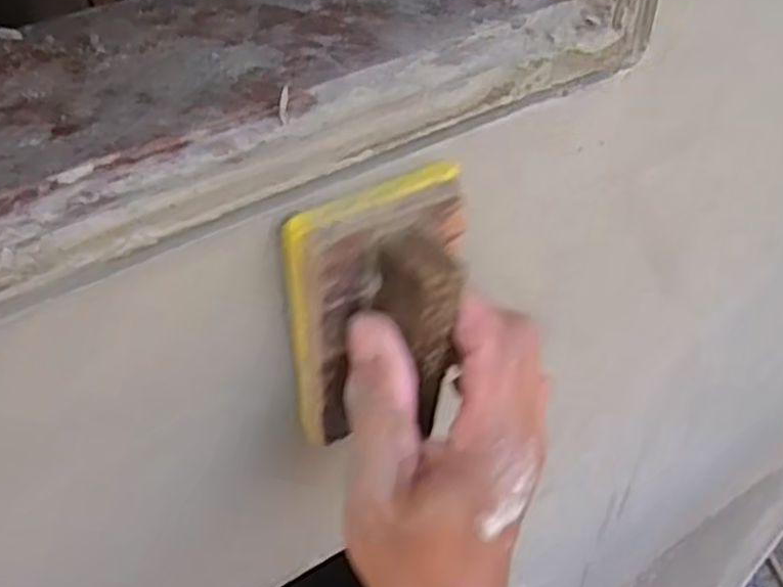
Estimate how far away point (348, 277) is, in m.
0.249
